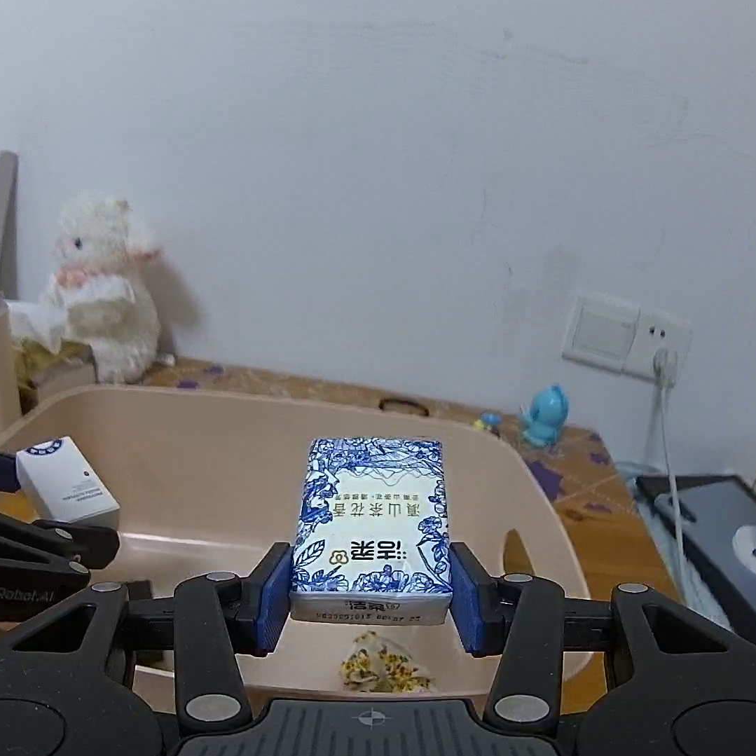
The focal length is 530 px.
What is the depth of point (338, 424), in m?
0.329
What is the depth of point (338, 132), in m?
0.523
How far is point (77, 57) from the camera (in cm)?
47.5
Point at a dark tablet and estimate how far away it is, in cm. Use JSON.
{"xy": [719, 527], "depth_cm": 53.7}
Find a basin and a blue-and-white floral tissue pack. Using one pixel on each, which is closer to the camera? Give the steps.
Basin: at (207, 420), depth ≈ 32.3 cm
Blue-and-white floral tissue pack: at (373, 525), depth ≈ 13.2 cm
Depths: 13.2 < 32.3
Closer: blue-and-white floral tissue pack
